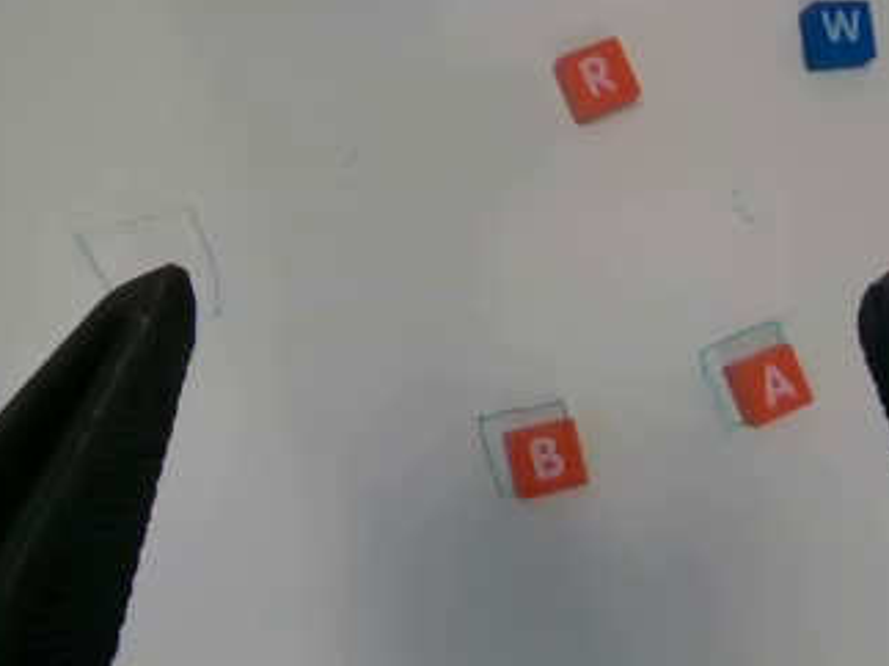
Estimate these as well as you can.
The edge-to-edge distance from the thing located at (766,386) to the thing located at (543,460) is 7.9 cm.
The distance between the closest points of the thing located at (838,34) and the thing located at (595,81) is 9.3 cm.
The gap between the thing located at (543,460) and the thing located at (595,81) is 13.5 cm.
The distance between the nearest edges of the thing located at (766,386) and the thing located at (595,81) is 12.8 cm.
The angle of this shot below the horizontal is 80°.
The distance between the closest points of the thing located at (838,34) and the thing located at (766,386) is 13.8 cm.
